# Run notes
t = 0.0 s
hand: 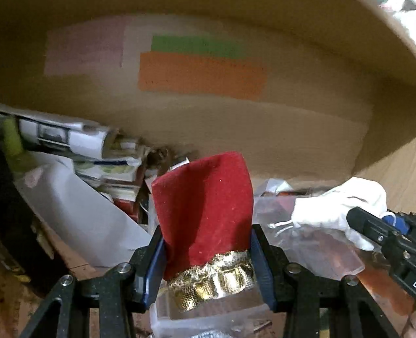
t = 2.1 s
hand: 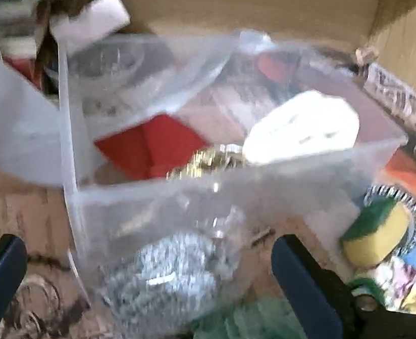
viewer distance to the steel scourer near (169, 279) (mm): 146
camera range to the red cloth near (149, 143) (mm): 241
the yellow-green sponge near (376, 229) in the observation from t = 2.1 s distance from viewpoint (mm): 196
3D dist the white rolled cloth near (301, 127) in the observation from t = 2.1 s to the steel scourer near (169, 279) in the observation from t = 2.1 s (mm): 160
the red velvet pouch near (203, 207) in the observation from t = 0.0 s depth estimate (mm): 114
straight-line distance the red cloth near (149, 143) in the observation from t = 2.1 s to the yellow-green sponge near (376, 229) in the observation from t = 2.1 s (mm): 185
